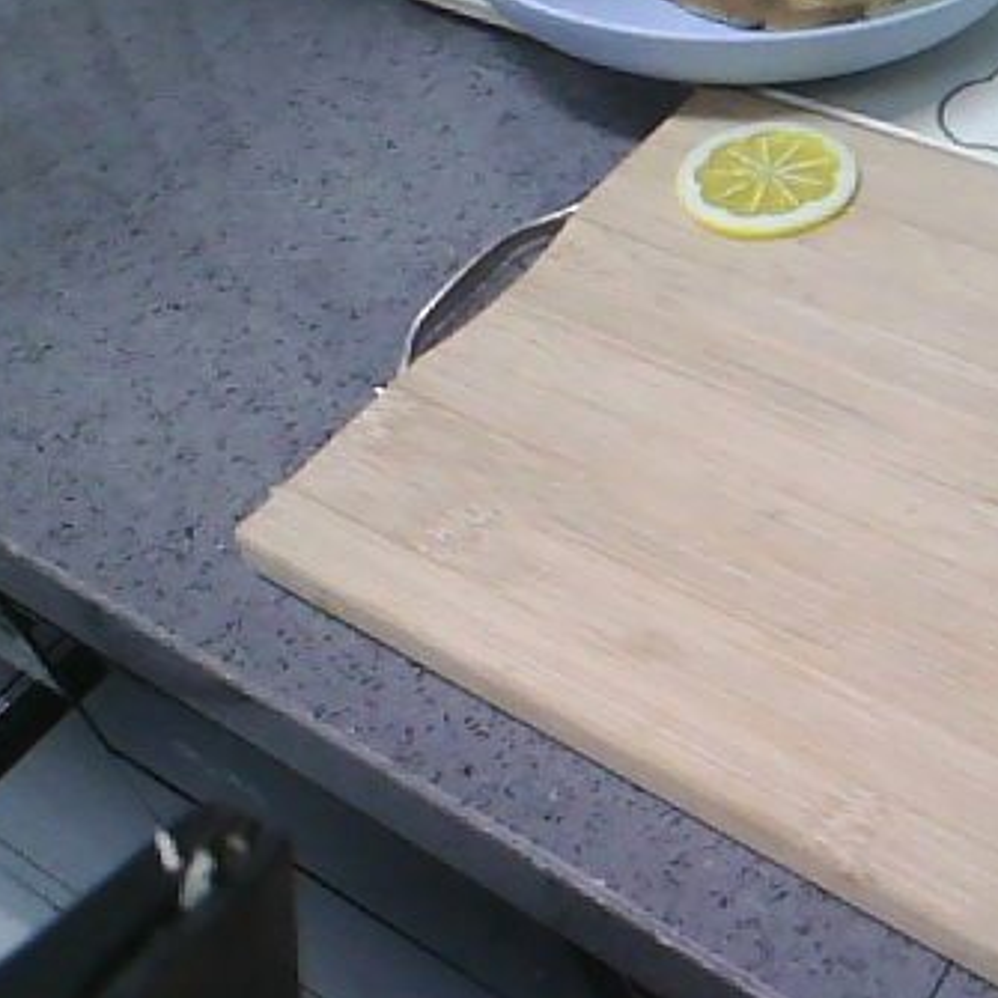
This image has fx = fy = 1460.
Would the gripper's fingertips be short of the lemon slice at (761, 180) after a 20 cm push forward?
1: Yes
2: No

1

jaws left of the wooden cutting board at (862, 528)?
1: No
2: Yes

2

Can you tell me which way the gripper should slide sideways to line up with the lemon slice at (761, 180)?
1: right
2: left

1

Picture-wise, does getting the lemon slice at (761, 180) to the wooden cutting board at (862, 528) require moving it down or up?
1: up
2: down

2

